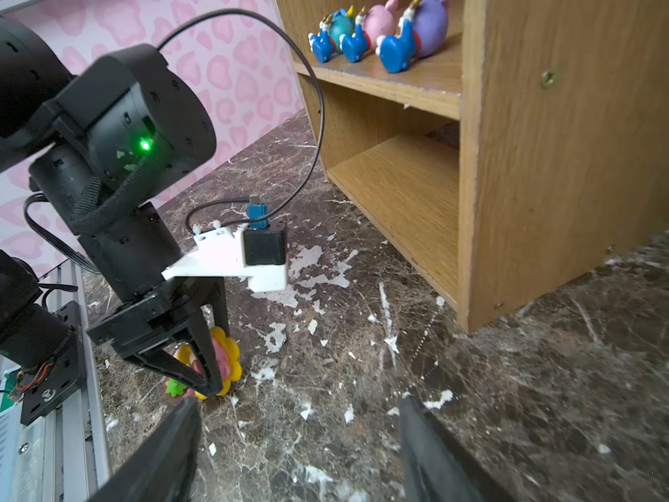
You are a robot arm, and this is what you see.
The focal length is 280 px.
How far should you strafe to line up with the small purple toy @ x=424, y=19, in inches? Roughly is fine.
Right by 3 in.
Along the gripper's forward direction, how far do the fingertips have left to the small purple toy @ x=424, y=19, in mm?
146 mm.
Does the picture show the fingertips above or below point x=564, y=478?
Above.
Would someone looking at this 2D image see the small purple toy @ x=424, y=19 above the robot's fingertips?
Yes.
